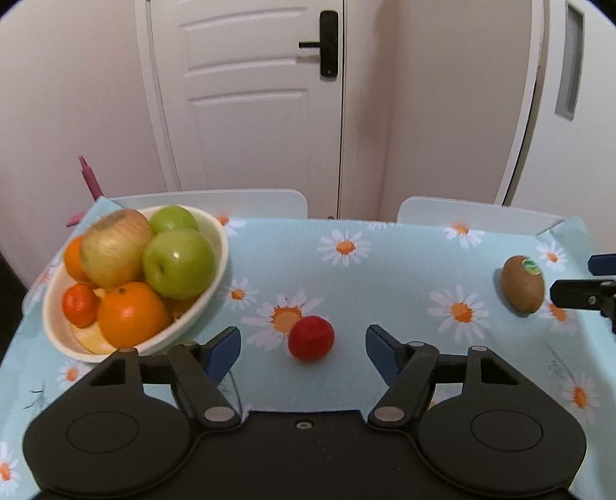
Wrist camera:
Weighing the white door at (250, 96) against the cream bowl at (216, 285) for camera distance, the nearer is the cream bowl.
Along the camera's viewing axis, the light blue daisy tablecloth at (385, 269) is 264 mm out.
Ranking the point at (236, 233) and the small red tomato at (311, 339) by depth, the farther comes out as the point at (236, 233).
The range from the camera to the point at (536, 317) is 213 mm.
